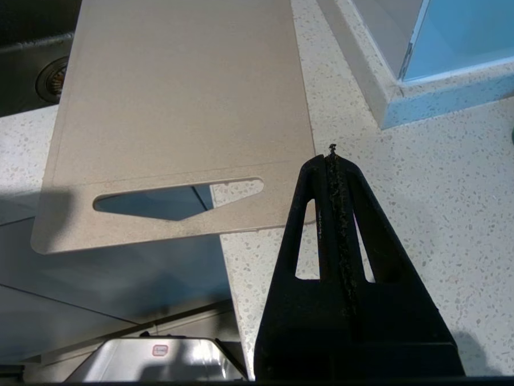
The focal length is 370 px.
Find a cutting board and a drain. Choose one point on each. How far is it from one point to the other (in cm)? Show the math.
Cutting board: at (184, 106), depth ≈ 33.4 cm
Drain: at (49, 83), depth ≈ 66.0 cm
Difference across the image ≈ 35.8 cm
Depth difference = 66.0 − 33.4 = 32.6 cm
Total distance = √(difference across the image² + depth difference²) = √(35.8² + 32.6²) = 48.4 cm
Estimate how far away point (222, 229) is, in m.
0.297
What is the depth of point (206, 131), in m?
0.323
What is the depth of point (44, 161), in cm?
32.1
